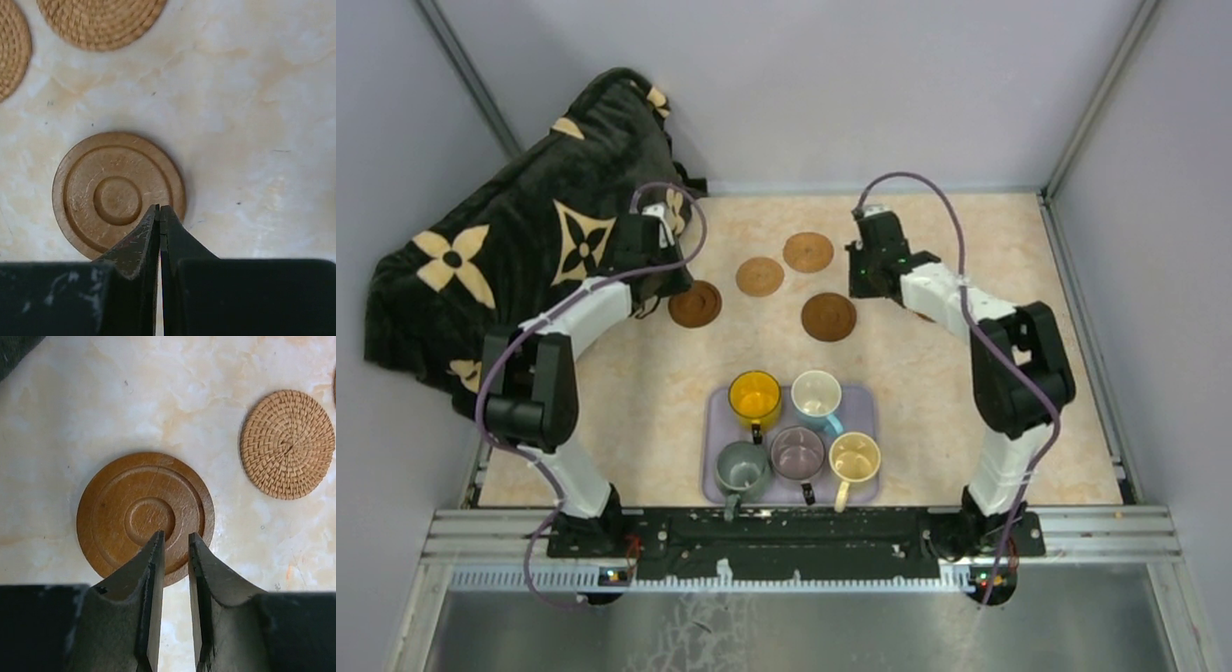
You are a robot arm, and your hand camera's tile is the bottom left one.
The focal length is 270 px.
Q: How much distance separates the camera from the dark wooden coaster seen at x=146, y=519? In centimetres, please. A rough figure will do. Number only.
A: 22
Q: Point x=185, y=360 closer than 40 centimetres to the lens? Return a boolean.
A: true
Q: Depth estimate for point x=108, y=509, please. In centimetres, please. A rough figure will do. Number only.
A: 21
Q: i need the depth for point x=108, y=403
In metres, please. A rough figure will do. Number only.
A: 0.21
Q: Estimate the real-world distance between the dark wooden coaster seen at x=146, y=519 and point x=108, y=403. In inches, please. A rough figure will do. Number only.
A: 4
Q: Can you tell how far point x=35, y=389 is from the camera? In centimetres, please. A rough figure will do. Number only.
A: 20
